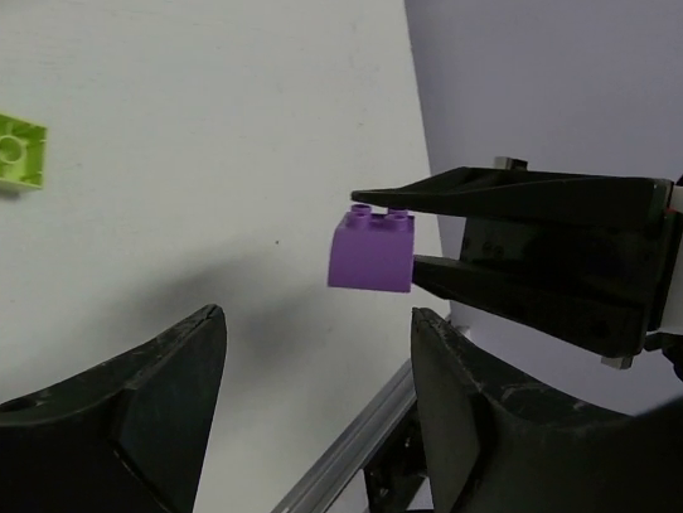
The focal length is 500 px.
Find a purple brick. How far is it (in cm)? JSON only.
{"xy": [373, 245], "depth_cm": 18.9}
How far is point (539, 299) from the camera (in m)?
0.208
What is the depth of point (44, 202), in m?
0.260
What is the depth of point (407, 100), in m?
0.678
